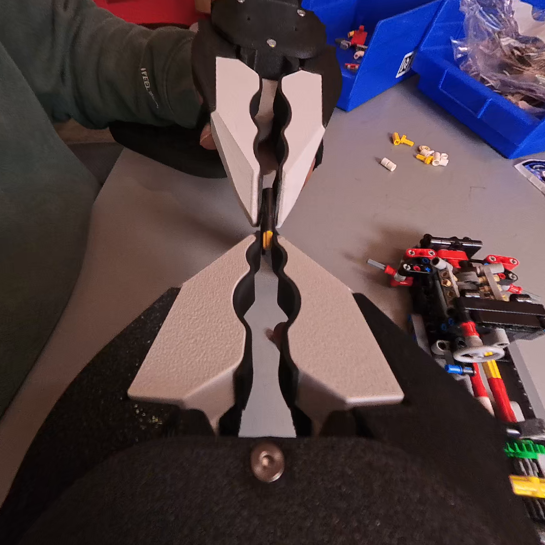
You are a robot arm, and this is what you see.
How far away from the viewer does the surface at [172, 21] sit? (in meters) 0.663
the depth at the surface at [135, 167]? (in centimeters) 30.3
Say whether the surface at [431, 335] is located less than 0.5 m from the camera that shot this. Yes
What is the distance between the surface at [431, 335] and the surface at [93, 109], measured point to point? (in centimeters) 39.5
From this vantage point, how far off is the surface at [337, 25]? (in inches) 20.3
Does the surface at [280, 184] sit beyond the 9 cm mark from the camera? Yes
